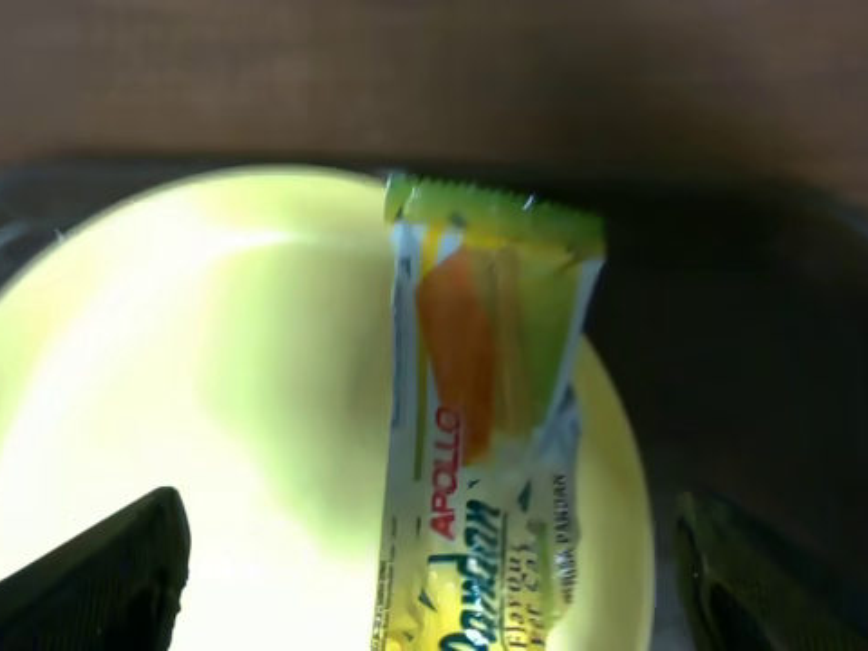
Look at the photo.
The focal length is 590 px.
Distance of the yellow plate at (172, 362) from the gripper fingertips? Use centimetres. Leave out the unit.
11.0
